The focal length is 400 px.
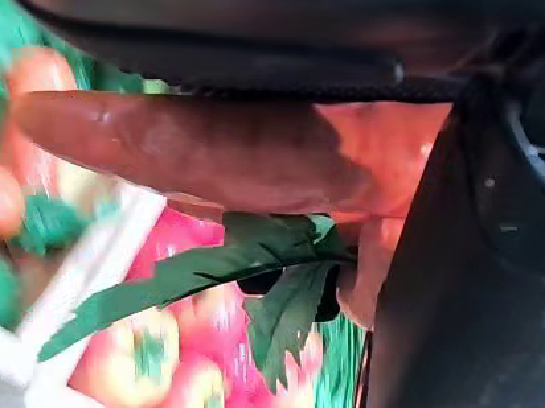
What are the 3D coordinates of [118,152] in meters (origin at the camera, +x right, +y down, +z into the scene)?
(-0.031, -0.011, 0.092)

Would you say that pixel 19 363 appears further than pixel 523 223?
Yes

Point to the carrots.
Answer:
(225, 153)

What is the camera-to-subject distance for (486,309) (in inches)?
2.19

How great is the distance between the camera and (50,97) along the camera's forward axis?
0.097 metres

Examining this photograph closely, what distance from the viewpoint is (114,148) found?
9.2 cm

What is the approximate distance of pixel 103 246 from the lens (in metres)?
0.274

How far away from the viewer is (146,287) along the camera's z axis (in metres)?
0.121

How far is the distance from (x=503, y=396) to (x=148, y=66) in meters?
0.079

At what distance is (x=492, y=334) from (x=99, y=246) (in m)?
0.256

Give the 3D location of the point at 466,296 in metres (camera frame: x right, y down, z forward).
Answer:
(0.030, 0.014, 0.057)

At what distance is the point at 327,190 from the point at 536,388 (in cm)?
5.5

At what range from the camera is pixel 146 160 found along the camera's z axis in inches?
3.57

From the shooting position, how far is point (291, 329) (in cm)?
11.5

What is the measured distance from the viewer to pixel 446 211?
57mm

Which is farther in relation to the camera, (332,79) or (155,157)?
(155,157)

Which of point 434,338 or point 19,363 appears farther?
point 19,363

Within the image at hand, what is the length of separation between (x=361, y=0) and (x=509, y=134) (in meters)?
0.025
